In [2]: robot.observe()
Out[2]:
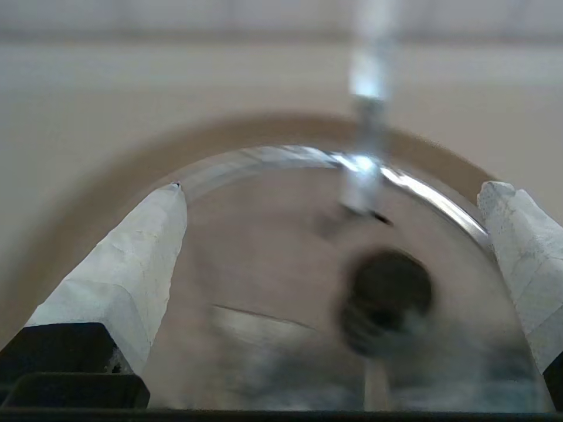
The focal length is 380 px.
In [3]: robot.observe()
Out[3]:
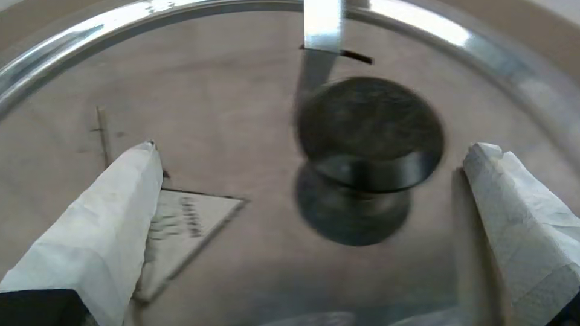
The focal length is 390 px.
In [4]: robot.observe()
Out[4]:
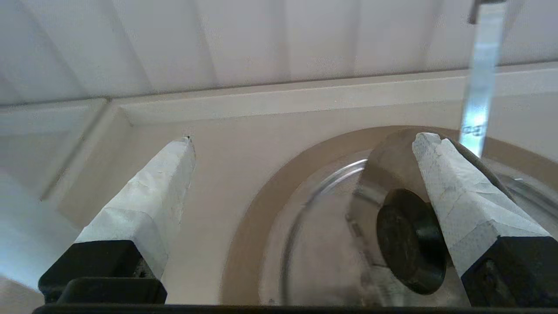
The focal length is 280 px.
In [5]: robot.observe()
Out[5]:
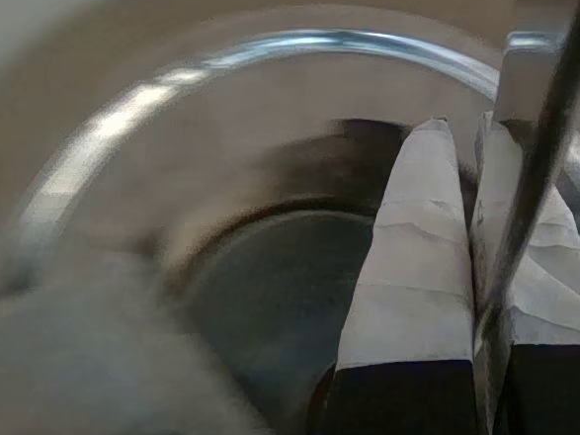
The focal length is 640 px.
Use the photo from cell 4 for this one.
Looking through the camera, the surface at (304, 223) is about 226 mm away.
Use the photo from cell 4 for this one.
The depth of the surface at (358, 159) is 262 mm.
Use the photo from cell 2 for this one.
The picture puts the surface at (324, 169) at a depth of 257 mm.
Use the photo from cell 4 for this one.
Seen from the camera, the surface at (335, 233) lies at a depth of 221 mm.
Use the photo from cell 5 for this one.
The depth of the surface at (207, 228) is 254 mm.
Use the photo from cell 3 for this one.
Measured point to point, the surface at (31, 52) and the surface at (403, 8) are 165 mm apart.
